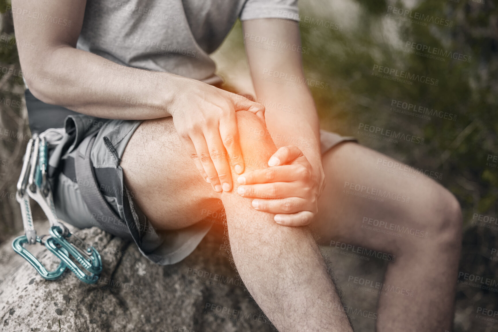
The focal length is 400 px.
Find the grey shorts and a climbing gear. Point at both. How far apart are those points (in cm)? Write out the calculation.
Grey shorts: pixel (106, 186), depth: about 59.8 cm
Climbing gear: pixel (58, 230), depth: about 60.5 cm
Offset in the image plane: about 10.1 cm
Depth offset = 60.5 - 59.8 = 0.7 cm
Distance = sqrt(offset in the image plane^2 + depth offset^2) = sqrt(10.1^2 + 0.7^2) = 10.1 cm
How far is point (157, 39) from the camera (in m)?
0.680
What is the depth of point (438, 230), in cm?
71.3
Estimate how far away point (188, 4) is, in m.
0.713
